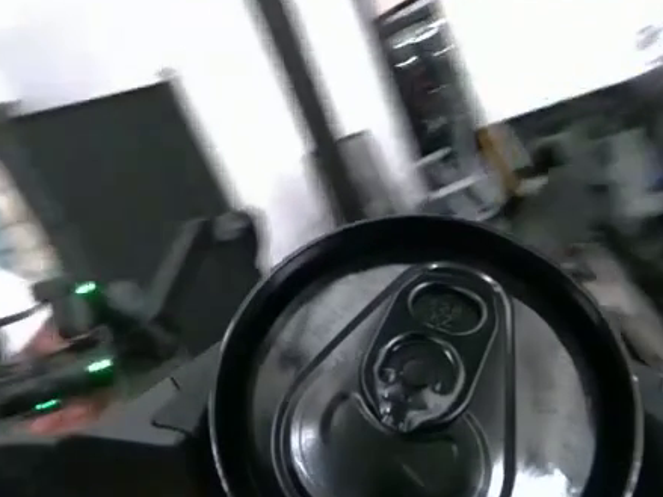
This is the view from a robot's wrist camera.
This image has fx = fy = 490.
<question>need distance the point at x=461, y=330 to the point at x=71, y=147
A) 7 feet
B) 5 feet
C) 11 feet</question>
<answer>A</answer>
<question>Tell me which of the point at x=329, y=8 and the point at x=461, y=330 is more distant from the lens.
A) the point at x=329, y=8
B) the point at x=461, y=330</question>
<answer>A</answer>
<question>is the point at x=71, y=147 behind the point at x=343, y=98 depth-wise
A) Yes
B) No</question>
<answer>B</answer>
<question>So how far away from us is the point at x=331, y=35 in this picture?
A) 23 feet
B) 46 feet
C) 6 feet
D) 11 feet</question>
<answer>D</answer>
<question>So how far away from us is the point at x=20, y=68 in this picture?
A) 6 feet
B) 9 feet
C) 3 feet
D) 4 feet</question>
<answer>B</answer>
